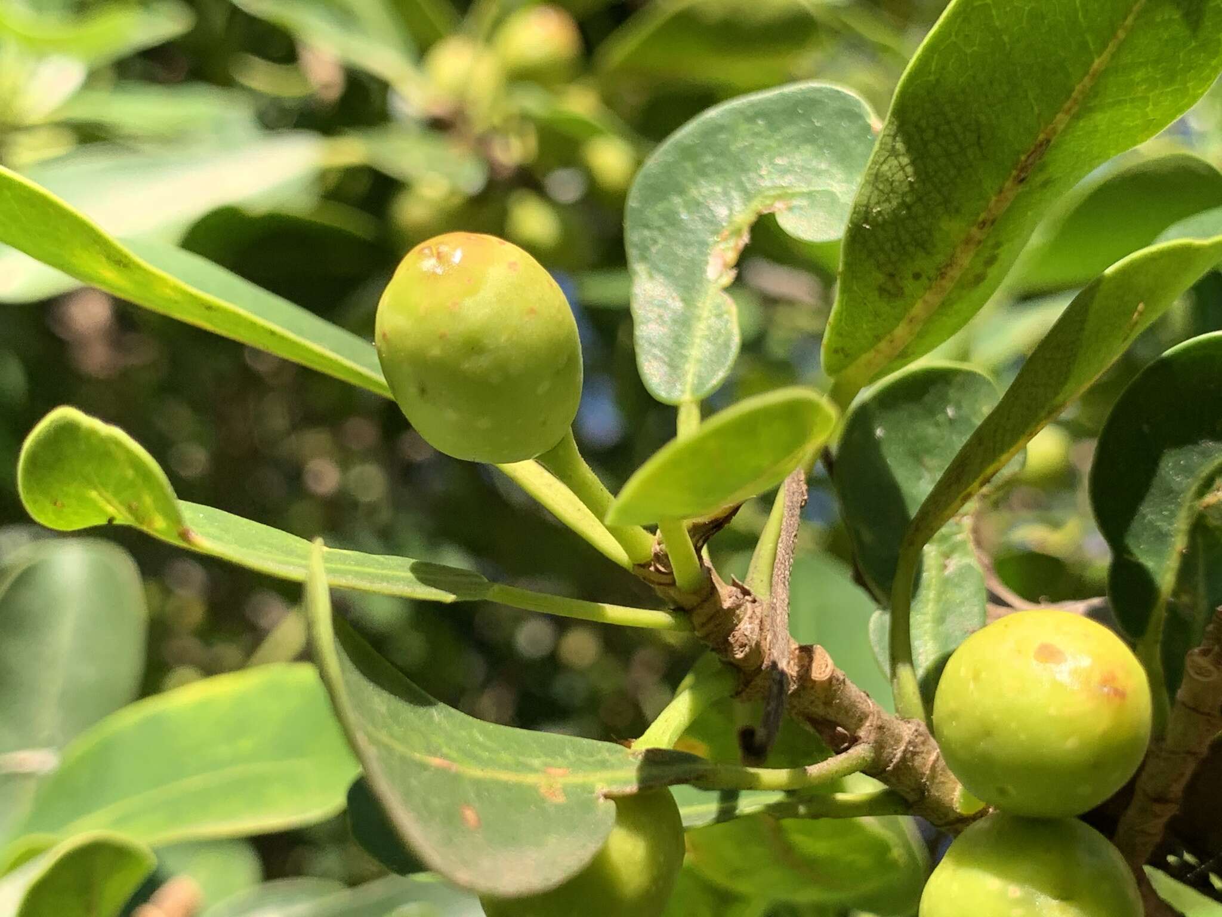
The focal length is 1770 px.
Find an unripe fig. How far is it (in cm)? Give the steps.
Location: (480, 347)
Edges: (429, 240), (531, 457)
Apparent size = √((531 - 429)² + (457 - 240)²) = 240 px
Physical size ≈ 1.6 cm
Distance = focal length · physical size / apparent size = 1770 · 1.6 / 240 = 11.8 cm
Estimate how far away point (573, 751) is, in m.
0.123
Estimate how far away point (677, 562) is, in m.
0.127
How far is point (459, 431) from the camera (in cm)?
12.0
